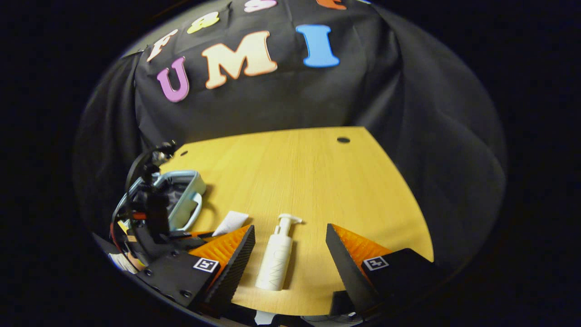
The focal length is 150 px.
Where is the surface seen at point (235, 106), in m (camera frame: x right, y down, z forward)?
(-0.277, -0.349, 0.644)

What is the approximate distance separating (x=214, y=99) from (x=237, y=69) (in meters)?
0.213

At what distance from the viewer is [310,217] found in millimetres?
301

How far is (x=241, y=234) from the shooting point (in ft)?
0.411

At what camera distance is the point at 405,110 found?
0.567 m

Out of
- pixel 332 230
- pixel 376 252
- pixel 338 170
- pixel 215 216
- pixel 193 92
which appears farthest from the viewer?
pixel 193 92

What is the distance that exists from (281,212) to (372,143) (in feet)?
1.523

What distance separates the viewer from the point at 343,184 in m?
0.369

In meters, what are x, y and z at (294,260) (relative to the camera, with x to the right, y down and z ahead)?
(0.007, 0.198, 0.221)

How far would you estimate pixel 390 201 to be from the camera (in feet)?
0.961

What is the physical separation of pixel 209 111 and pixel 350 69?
0.756m

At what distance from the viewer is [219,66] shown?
48.5 cm

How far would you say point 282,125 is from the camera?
2.340 feet

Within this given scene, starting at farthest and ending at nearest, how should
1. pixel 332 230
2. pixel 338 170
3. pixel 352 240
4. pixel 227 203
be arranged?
pixel 338 170 → pixel 227 203 → pixel 332 230 → pixel 352 240

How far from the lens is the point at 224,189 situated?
41.0 cm

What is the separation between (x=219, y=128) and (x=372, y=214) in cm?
82.3

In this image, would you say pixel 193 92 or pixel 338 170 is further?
pixel 193 92

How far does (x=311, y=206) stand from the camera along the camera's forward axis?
1.070 ft

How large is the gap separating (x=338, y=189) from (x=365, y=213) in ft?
0.335

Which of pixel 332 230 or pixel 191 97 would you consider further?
pixel 191 97

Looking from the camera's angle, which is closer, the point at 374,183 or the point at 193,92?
the point at 374,183

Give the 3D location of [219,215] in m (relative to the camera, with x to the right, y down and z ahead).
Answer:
(-0.184, 0.140, 0.329)

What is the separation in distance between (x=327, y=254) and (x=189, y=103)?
3.108ft
